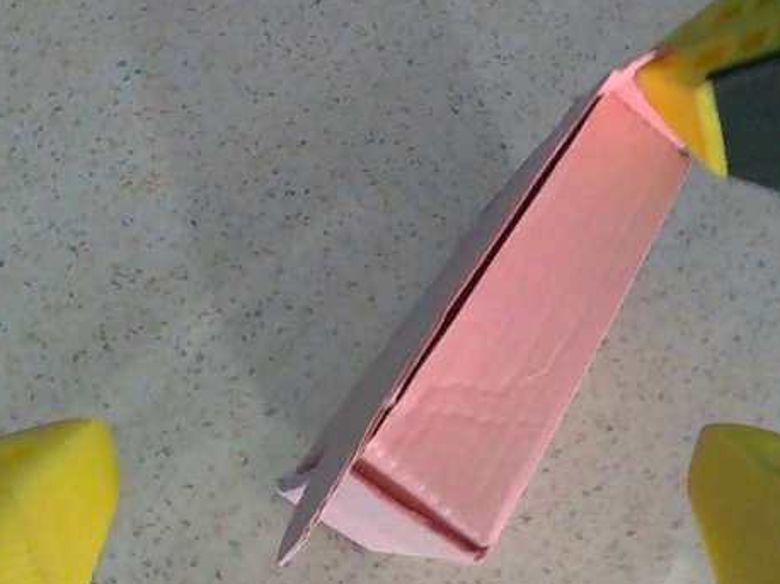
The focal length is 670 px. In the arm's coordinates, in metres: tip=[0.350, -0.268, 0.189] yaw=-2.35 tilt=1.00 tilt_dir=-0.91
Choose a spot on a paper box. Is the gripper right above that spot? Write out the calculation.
Paper box: pixel (419, 469)
Spot straight below the gripper: (306, 532)
Error right in the image ≈ 0.018 m
Error up in the image ≈ 0.008 m
Image right, in the arm's axes = (cos(yaw), sin(yaw)) = (cos(-2.35), sin(-2.35)) = (-0.703, -0.711)
Image up, in the arm's axes = (-sin(yaw), cos(yaw)) = (0.711, -0.703)
Move = error right × image right + error up × image up = 0.018 × (-0.703, -0.711) + 0.008 × (0.711, -0.703) = (-0.007, -0.018) m
Target = tip + move = (0.350, -0.268) + (-0.007, -0.018) = (0.343, -0.286) m
Distance to move = √((-0.007)² + (-0.018)²) = 0.019 m
Lined up (within 0.02 m)? 0.019 < 0.02, so yes
